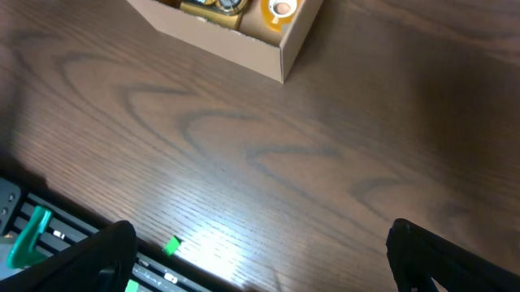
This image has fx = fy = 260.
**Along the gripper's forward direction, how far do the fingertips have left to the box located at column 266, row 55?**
20.8 cm ahead.

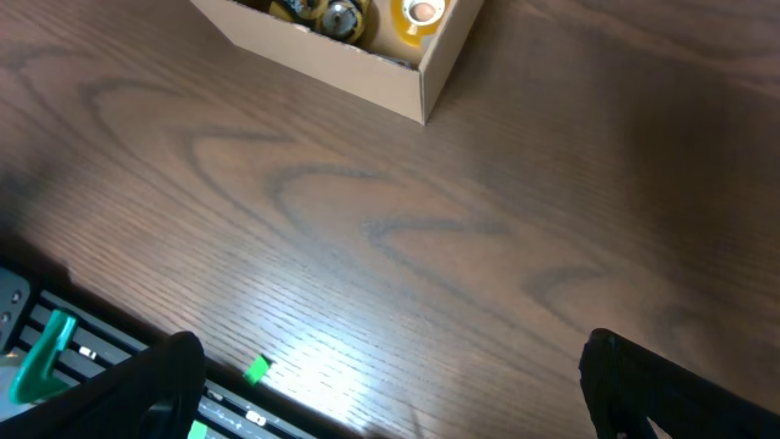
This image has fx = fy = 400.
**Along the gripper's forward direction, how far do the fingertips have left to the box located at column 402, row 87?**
21.0 cm ahead.

